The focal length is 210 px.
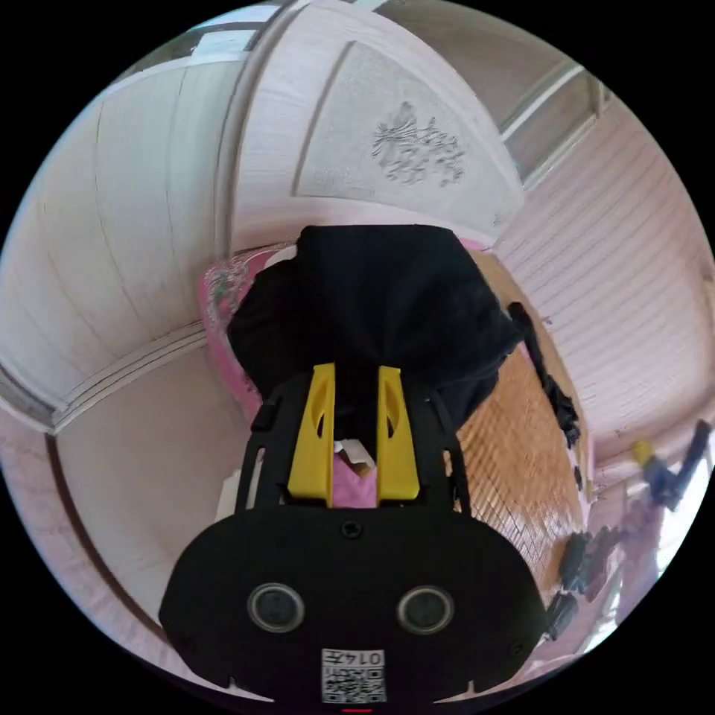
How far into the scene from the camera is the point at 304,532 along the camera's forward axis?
0.04m

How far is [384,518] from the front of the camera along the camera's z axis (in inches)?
1.91

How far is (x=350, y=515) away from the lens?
4.9 centimetres

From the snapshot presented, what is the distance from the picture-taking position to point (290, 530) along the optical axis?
0.04 meters
